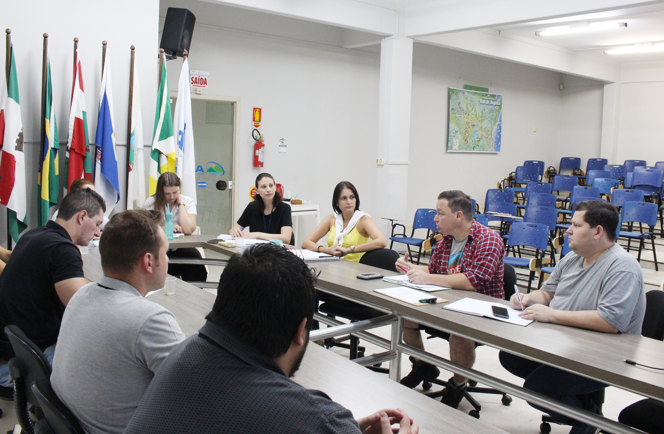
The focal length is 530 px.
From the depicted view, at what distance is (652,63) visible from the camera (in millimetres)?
10828

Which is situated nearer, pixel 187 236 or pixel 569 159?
pixel 187 236

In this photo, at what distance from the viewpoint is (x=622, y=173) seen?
1002cm

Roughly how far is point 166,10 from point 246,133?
1.67 metres

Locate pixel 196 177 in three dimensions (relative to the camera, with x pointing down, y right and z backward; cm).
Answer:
(-48, -167, -649)

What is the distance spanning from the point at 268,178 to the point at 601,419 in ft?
9.89

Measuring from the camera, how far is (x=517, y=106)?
10.4 metres

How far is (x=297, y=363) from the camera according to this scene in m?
0.99

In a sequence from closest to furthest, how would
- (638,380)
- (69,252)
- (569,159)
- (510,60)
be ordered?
(638,380)
(69,252)
(510,60)
(569,159)

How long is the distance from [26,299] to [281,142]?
16.8 feet

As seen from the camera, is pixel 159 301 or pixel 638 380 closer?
pixel 638 380

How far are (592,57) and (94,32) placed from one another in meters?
9.51

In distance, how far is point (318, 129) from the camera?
292 inches

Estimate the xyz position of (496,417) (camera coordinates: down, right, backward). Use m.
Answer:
(1.12, 0.91, -2.93)

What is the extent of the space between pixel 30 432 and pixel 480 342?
172 cm

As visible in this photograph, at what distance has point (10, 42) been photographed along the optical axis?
13.3 feet

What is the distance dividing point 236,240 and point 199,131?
10.1 feet

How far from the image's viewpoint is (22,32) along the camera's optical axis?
4.25 meters

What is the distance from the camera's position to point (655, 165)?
410 inches

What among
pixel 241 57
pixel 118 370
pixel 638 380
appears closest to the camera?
pixel 118 370

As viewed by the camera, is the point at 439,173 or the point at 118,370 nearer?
the point at 118,370

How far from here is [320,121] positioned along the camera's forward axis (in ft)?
24.3

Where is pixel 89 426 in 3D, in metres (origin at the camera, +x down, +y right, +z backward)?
(0.54, -0.62, -1.35)
